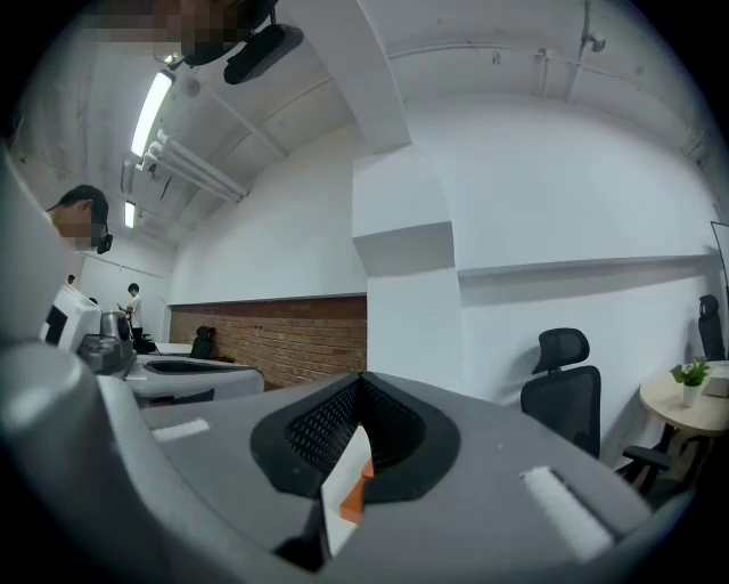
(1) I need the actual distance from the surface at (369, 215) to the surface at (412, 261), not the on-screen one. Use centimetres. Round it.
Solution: The distance is about 27 cm.
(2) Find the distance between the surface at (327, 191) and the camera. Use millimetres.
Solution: 1146 mm, roughly.
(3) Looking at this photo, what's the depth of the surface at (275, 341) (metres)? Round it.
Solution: I'd say 1.21 m.
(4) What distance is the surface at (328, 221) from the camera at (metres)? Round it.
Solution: Somewhere near 1.07 m.
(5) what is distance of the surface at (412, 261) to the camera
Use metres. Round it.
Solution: 0.71 m, roughly.
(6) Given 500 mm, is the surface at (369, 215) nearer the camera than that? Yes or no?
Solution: No
